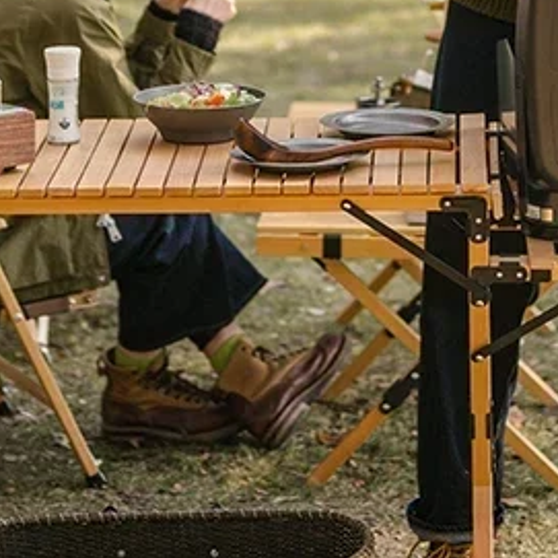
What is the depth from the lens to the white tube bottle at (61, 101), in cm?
345.7
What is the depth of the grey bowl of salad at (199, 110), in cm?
340.0
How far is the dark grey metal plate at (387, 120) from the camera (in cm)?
337.5
